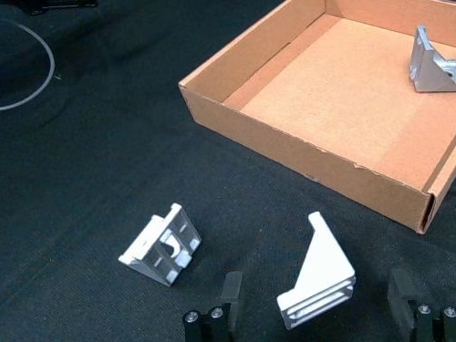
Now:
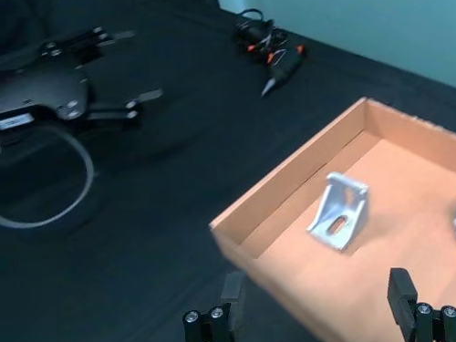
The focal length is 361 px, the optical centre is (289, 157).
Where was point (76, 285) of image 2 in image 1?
[54, 164]
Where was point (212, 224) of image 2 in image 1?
[182, 83]
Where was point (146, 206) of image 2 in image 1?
[116, 96]
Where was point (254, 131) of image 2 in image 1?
[218, 26]
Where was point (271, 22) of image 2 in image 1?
out of view
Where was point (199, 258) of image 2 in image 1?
[174, 128]
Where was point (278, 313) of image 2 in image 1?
[255, 157]
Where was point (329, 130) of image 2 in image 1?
[289, 4]
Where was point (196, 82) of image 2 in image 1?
out of view
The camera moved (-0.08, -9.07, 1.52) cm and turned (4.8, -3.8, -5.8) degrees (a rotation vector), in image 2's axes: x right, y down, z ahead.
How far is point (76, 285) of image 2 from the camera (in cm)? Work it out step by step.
In image 1: (54, 164)
Lens distortion: small
Without the rotation = (54, 164) rotated by (-4.8, 3.8, 5.8) degrees = (85, 172)
Parallax in y = 172 − 285 = -113 px
Pixels from centre = 172 − 157 = 15 px
Depth = (focal length × move down − pixels from centre × move ahead) / parallax = (361 × (-9.07) − 15 × 1.52) / (-113) = (-3274.27 − 22.8) / (-113) = -3297.07 / (-113) = 29.2 cm
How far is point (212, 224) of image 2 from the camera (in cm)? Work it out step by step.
In image 1: (182, 83)
Lens distortion: small
Without the rotation = (182, 83) rotated by (-4.8, 3.8, 5.8) degrees = (215, 106)
Parallax in y = 106 − 224 = -118 px
Pixels from centre = 106 − 157 = -51 px
Depth = (focal length × move down − pixels from centre × move ahead) / parallax = (361 × (-9.07) − (-51) × 1.52) / (-118) = (-3274.27 − (-77.52)) / (-118) = -3196.75 / (-118) = 27.1 cm
